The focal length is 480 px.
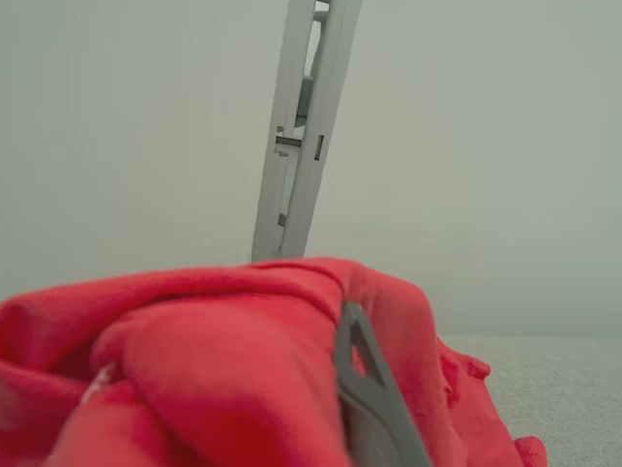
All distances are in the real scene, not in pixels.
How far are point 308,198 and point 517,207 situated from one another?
1.101 ft

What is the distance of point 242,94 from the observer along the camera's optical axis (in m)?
0.633

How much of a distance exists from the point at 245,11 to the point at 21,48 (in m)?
0.256

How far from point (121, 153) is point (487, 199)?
1.743 feet

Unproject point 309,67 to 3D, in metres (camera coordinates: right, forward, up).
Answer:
(-0.002, 0.641, 0.209)

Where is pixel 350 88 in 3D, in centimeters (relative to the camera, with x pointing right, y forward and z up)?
(5.3, 65.6, 18.8)

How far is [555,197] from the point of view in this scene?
76.2 centimetres

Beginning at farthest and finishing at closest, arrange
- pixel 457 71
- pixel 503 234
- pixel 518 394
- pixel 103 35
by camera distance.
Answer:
pixel 503 234 → pixel 457 71 → pixel 103 35 → pixel 518 394

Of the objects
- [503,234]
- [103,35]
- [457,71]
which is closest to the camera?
[103,35]

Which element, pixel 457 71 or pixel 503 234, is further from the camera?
pixel 503 234

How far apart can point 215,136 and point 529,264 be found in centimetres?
55.5

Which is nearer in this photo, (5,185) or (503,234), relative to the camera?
(5,185)

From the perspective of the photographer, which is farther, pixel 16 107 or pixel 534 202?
pixel 534 202

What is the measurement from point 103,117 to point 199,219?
17.1 centimetres

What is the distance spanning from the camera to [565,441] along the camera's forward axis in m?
0.360

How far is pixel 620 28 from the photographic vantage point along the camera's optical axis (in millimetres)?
671

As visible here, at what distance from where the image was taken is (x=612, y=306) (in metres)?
0.877

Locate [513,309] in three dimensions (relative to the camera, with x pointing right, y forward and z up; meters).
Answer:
(0.368, 0.837, -0.136)

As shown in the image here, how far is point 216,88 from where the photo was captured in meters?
0.623

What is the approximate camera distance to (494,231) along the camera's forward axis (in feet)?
2.521

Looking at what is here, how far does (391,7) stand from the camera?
2.041 feet

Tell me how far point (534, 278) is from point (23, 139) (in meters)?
0.799

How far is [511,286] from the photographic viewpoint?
32.17 inches
